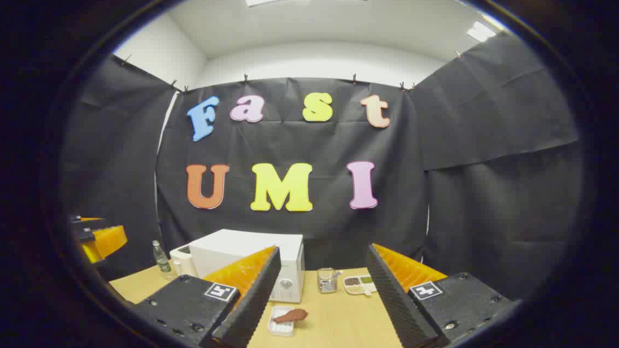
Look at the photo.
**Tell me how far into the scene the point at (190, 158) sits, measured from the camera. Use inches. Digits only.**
38.0

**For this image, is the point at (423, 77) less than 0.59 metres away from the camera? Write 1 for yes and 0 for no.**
0

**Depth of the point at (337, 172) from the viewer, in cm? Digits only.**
99.6

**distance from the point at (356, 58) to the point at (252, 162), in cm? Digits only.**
145.7

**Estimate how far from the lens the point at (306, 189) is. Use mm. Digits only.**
979

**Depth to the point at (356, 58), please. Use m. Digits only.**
1.301

